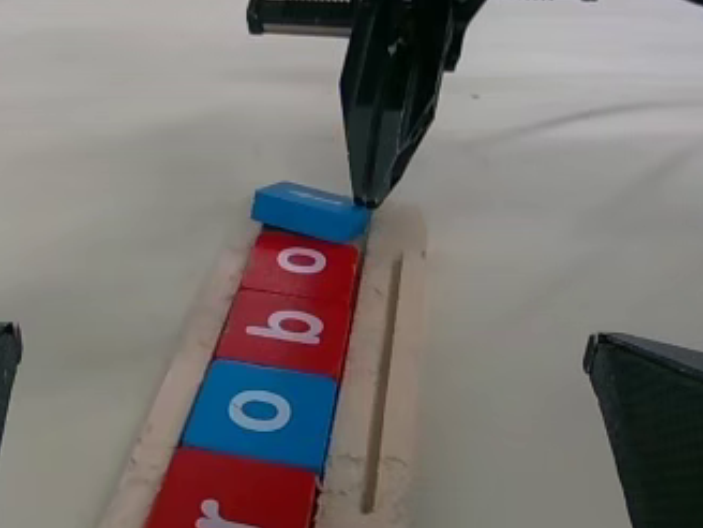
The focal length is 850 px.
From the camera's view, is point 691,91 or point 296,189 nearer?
point 296,189

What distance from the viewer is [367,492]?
18.9 centimetres

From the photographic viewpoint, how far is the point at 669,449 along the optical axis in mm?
87

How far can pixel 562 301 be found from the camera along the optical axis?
284 millimetres

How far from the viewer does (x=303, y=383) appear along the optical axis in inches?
8.31

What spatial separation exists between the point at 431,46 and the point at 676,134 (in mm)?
175

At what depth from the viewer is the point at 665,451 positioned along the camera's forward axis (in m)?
0.088

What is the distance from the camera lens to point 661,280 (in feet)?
0.987

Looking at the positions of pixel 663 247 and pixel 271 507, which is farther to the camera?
pixel 663 247

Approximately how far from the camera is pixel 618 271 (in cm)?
30.3

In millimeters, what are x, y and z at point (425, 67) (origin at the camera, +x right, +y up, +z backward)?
(24, 64, -286)

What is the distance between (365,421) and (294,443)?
0.023 m

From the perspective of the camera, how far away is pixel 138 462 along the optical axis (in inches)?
7.30

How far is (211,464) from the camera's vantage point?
7.22 inches

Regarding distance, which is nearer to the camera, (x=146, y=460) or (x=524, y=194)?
(x=146, y=460)

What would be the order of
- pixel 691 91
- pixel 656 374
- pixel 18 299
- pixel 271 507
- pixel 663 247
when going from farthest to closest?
pixel 691 91 → pixel 663 247 → pixel 18 299 → pixel 271 507 → pixel 656 374

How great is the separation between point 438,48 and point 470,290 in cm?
8.1

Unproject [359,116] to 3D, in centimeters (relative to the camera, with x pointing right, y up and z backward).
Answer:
(0.2, 4.7, -27.7)

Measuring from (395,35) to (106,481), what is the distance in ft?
0.564

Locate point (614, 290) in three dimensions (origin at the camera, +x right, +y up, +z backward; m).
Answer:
(0.086, -0.009, -0.293)

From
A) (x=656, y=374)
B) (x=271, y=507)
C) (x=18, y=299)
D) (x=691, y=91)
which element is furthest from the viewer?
(x=691, y=91)

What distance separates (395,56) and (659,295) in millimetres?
118

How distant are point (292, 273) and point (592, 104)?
0.777 feet
